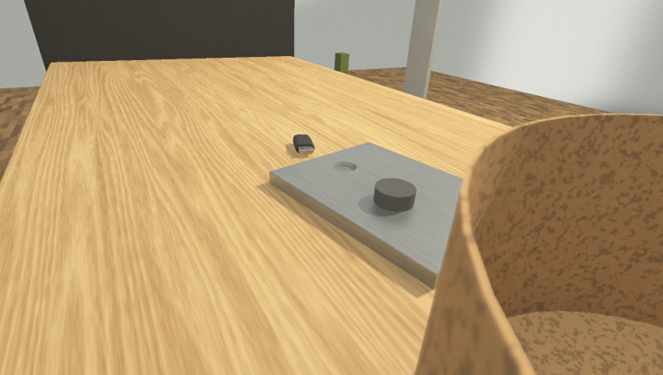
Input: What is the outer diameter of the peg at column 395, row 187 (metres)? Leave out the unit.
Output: 0.028
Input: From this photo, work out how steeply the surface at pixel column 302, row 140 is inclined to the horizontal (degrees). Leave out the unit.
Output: 1
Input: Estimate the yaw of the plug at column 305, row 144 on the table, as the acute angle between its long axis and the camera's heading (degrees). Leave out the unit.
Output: 13
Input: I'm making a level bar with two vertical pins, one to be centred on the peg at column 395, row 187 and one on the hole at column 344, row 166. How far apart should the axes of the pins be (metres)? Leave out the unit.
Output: 0.064
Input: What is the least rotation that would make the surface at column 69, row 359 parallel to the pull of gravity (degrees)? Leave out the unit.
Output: 90
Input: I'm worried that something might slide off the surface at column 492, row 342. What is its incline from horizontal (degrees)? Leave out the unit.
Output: 90
